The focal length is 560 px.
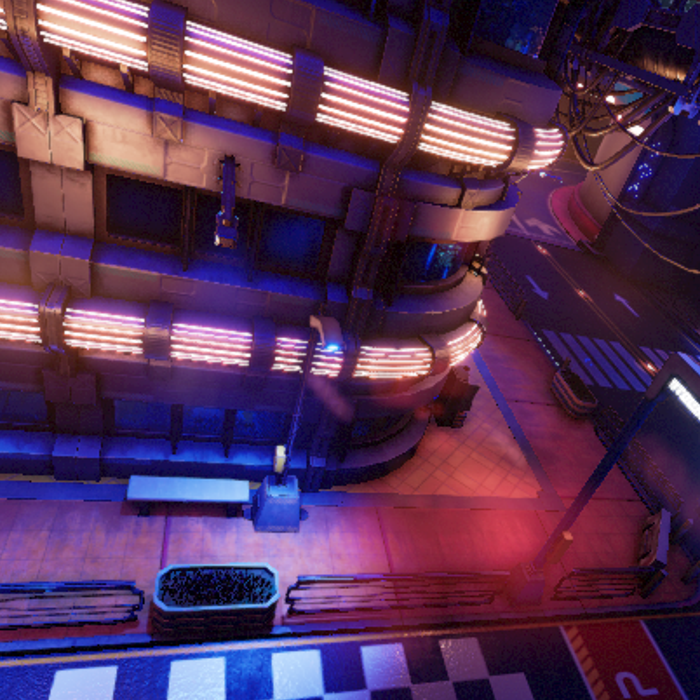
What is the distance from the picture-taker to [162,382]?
485 inches

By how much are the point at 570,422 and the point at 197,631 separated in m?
15.1

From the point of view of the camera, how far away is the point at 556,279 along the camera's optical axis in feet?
112

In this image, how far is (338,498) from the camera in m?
14.4

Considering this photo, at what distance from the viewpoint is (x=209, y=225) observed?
450 inches

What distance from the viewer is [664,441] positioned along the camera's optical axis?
828 inches

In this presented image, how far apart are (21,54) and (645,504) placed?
1857 centimetres

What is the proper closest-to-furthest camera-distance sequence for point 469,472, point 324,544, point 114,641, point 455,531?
point 114,641 < point 324,544 < point 455,531 < point 469,472

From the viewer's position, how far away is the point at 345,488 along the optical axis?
1478 cm

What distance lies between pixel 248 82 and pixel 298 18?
136 cm

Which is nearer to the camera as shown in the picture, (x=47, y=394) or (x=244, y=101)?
(x=244, y=101)

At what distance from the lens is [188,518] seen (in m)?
13.0

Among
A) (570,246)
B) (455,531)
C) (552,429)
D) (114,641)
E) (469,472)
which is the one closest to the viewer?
(114,641)

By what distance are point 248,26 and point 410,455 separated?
1093cm

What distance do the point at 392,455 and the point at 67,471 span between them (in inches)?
303

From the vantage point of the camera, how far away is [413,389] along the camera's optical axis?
1411cm

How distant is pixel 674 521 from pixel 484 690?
10239 mm

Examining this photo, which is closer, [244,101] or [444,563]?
[244,101]

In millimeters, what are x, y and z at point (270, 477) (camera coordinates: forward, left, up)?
(13137, 1774, -3063)

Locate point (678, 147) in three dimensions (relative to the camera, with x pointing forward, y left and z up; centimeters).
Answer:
(3581, -2164, 1315)

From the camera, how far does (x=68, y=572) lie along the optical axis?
37.2 ft

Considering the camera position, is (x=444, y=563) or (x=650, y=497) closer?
(x=444, y=563)

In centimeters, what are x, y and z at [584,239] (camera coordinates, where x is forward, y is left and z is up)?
(4356, -1879, 861)
